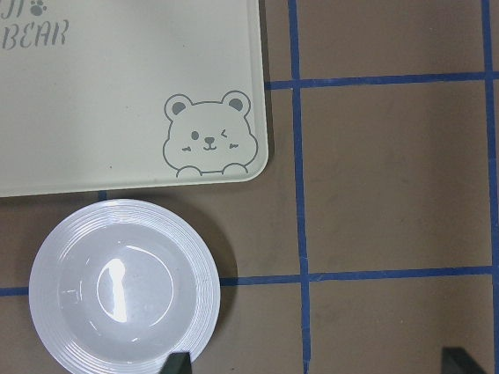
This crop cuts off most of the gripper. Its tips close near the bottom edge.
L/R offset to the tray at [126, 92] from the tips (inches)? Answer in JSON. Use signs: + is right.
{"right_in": -8.0}
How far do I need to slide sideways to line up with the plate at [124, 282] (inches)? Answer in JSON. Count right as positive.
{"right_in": -8.2}
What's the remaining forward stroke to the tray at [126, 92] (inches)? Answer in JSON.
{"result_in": 13.8}
